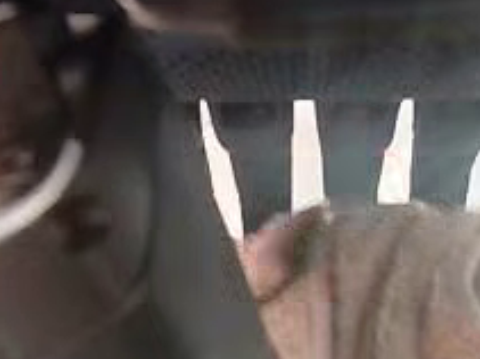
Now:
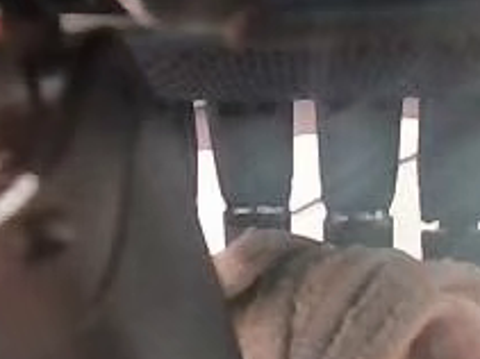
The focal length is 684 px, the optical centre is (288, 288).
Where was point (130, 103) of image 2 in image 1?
on the gripper
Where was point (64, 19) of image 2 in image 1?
on the gripper
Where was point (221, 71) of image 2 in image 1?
on the gripper
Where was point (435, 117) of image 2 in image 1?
on the gripper
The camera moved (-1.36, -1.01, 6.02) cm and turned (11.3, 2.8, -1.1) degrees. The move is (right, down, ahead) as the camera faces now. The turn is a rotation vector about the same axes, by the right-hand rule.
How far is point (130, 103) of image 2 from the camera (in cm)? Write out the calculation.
Match in image 1: it moves with the camera, so can't triangulate
Depth by eye ≈ 7.2 cm
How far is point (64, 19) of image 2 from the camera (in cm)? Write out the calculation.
Match in image 1: it moves with the camera, so can't triangulate
Depth by eye ≈ 6.5 cm
